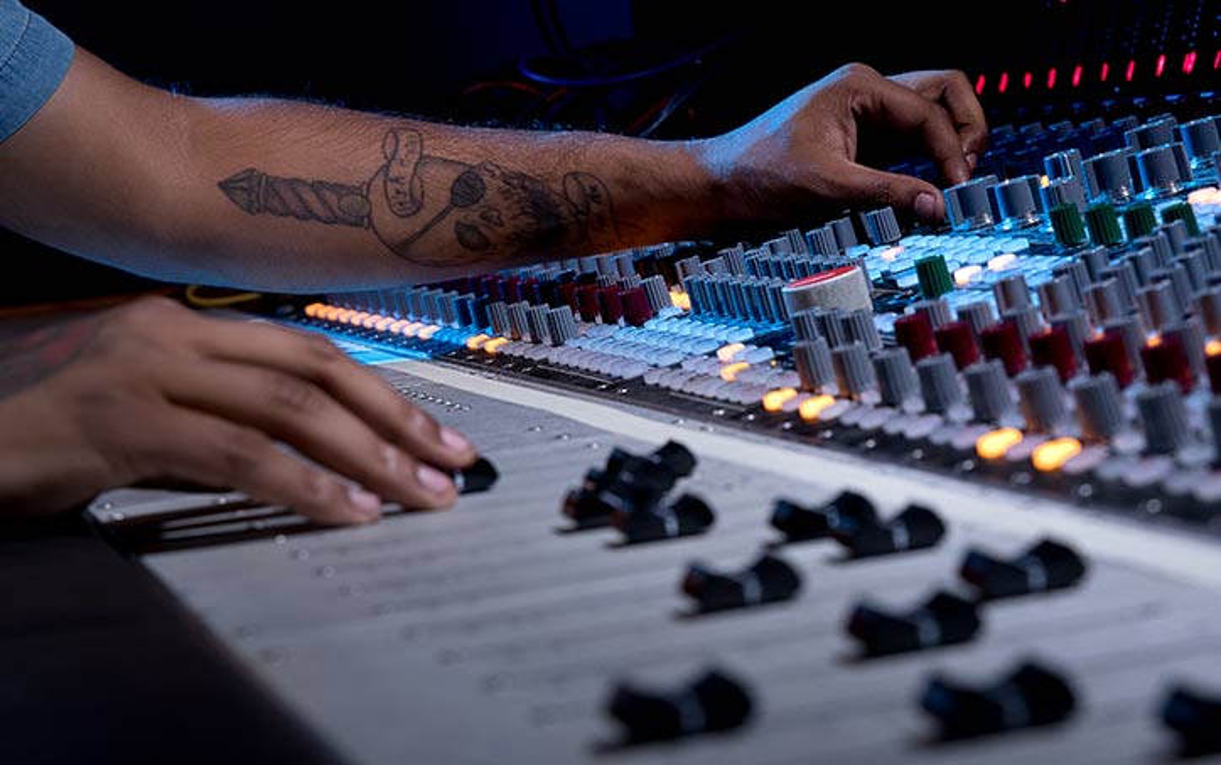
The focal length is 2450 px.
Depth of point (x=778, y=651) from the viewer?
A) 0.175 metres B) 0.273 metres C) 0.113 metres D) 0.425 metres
D
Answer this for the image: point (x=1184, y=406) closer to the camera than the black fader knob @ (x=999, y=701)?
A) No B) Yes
A
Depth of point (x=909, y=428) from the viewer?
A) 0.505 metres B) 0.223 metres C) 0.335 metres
A
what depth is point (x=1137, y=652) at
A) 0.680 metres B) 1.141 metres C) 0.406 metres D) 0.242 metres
C
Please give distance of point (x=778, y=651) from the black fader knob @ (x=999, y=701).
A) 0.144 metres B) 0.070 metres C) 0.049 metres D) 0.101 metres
C
